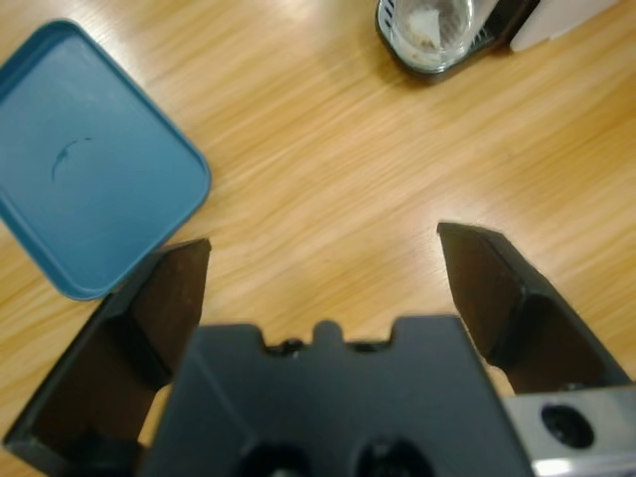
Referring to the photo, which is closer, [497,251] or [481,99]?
[497,251]

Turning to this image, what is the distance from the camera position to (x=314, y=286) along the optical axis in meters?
0.252

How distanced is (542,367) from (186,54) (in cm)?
33.8

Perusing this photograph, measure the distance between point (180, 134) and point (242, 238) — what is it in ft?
0.340

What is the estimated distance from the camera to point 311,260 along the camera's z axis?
0.253 meters

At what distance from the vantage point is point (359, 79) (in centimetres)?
25.9

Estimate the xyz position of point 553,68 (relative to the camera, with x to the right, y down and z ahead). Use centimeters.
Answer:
(20.0, -16.6, 25.3)

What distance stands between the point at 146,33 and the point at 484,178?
0.332 m

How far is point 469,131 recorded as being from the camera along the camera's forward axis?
0.830ft

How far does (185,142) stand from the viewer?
0.256 m

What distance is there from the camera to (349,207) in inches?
10.00

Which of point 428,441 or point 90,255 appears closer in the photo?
point 428,441

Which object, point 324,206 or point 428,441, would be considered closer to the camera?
point 428,441

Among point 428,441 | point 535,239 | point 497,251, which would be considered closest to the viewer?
point 428,441

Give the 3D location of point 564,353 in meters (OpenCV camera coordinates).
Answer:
(0.054, 0.022, 0.066)

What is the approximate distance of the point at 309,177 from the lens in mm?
257

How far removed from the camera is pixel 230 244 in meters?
0.256

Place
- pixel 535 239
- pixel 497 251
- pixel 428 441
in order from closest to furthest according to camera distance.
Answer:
1. pixel 428 441
2. pixel 497 251
3. pixel 535 239

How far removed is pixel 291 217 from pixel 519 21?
9.01 inches

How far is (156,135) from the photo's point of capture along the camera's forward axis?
0.855 ft

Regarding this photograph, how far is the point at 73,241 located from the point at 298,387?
1.013ft

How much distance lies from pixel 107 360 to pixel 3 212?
0.316 metres

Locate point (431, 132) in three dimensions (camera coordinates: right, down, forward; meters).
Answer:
(0.092, -0.108, 0.254)
